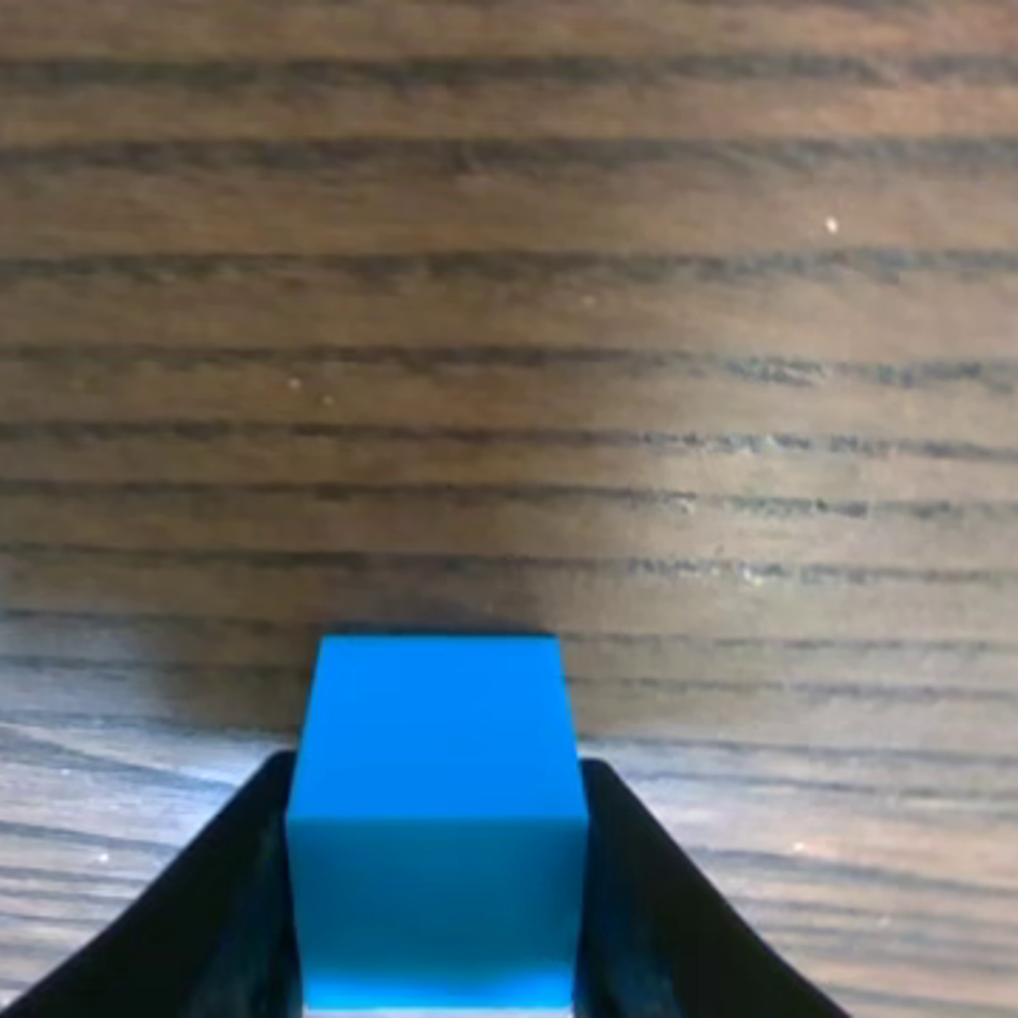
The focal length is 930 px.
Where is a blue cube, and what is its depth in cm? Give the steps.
Location: (436, 796)
Endpoints: (287, 822), (586, 822)
Apparent span = 586 - 287 = 299 px
Physical span ≈ 2.4 cm
Depth = focal length · physical span / apparent span = 930 · 2.4 / 299 = 7.5 cm
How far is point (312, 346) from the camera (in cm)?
8.4
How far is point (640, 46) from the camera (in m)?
0.073
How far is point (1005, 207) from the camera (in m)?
0.079
